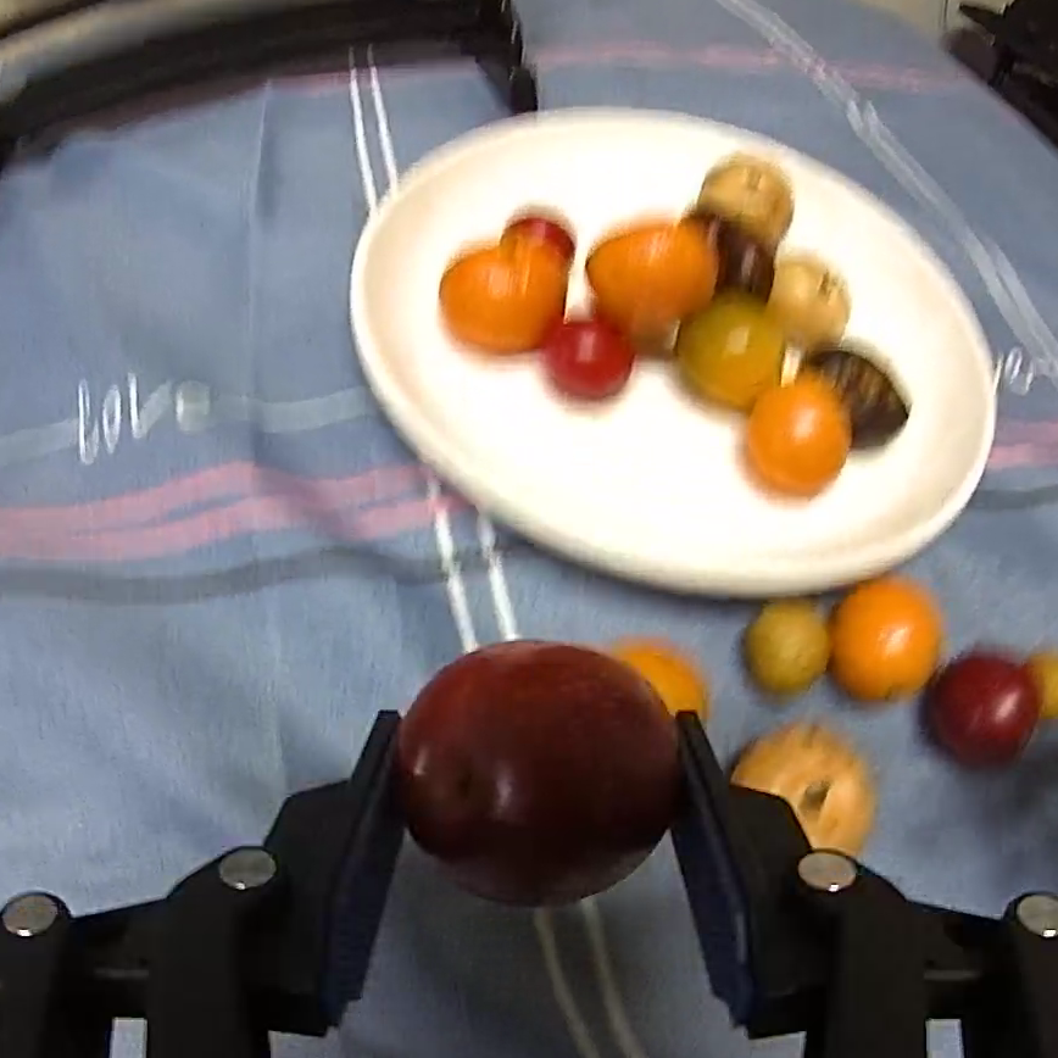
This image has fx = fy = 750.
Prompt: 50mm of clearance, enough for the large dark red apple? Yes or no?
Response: yes

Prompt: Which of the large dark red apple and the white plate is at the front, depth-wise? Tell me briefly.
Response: The large dark red apple sits closer.

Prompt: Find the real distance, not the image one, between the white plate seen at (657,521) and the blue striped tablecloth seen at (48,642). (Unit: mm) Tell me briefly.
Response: Roughly 207mm in a straight line.

